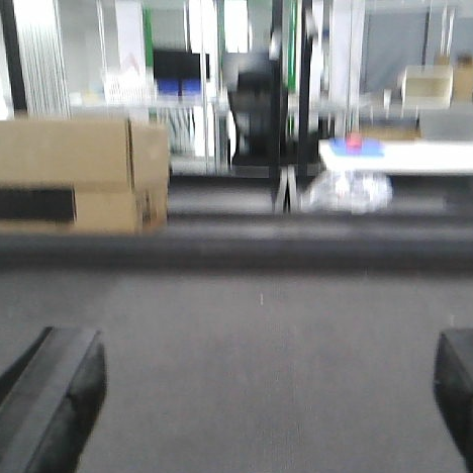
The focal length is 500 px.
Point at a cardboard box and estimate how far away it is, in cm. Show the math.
Pixel: (108, 154)
Opposite edges: (58, 121), (58, 186)
Size in the image = 186 - 121 = 65 px
True size: about 12.6 cm
Distance = focal length * true size / size in the image = 500 * 12.6 / 65 = 96.9 cm
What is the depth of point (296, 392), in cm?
63.5
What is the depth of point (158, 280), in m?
0.94
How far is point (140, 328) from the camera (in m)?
0.78
